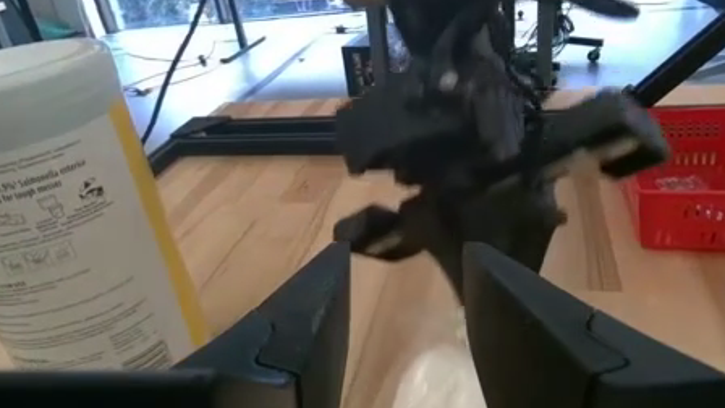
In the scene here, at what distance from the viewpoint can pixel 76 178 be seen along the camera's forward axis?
0.807 ft

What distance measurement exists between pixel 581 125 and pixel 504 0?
0.078 m

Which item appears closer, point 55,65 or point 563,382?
point 563,382

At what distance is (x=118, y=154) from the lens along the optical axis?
0.263 m

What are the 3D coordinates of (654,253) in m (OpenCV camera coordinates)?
(0.219, 0.037, 0.392)

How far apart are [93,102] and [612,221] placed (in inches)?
15.30

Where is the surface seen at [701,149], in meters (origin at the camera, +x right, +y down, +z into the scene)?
(0.309, -0.049, 0.469)

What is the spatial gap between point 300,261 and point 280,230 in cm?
5.6

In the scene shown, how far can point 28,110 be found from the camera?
0.226 m

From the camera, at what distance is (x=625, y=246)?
0.402 metres

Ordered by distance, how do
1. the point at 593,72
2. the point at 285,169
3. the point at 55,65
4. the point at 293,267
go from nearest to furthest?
the point at 55,65, the point at 293,267, the point at 285,169, the point at 593,72

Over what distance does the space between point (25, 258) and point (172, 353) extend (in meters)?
0.101

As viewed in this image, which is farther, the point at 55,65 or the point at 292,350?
the point at 55,65

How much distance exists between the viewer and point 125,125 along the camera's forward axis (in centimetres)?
26.9

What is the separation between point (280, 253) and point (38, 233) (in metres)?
0.231

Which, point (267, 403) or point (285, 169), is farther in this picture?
point (285, 169)

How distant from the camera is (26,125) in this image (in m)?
0.227

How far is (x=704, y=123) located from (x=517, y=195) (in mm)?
322

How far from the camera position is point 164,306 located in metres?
0.302

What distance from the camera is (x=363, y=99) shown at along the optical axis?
24.9 cm

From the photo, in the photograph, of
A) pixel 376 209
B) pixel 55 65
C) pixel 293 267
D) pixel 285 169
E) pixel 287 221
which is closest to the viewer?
pixel 55 65

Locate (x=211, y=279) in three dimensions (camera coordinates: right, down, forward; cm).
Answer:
(-12.6, 6.2, 44.0)

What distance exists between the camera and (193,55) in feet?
14.242
